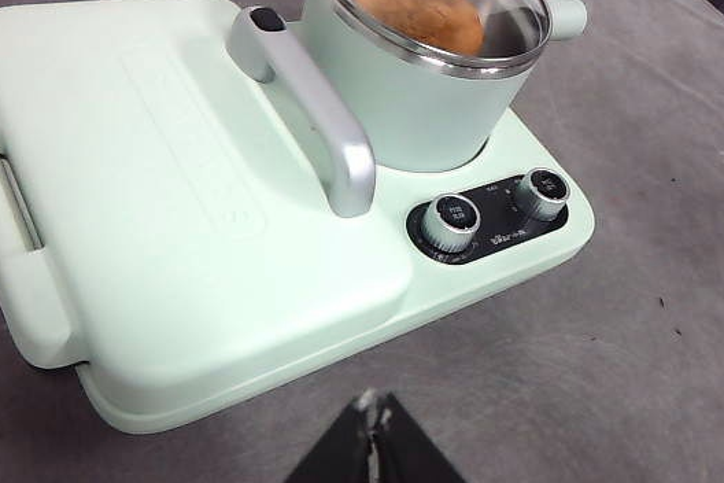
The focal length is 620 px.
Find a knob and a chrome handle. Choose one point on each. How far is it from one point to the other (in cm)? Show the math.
Knob: at (450, 224), depth ≈ 37.5 cm
Chrome handle: at (268, 52), depth ≈ 34.9 cm
Gap in the image plane ≈ 14.1 cm
Depth gap = 37.5 - 34.9 = 2.6 cm
Straight-line distance = √(gap in the image plane² + depth gap²) = √(14.1² + 2.6²) = 14.3 cm
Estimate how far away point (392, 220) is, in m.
0.387
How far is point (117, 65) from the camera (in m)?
0.356
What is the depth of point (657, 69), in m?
0.728
